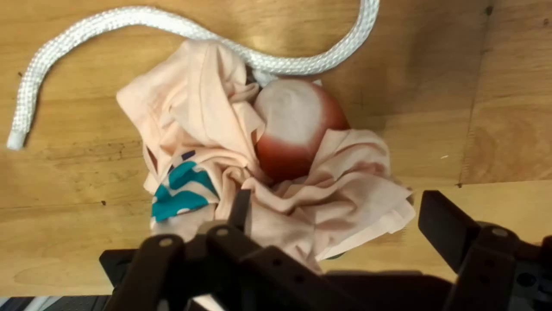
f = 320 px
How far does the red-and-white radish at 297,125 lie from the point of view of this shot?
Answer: 21.8 centimetres
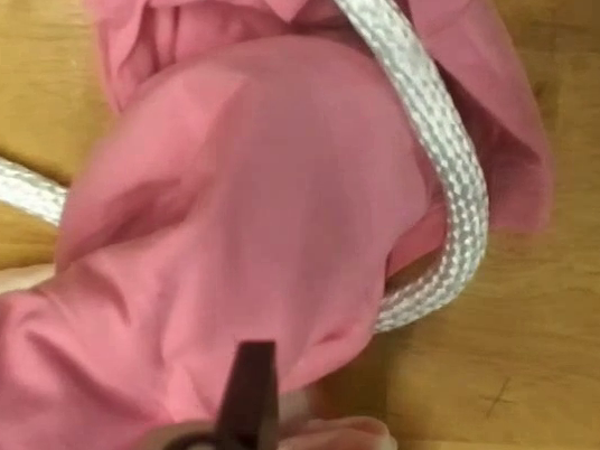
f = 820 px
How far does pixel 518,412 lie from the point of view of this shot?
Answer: 30.9 centimetres
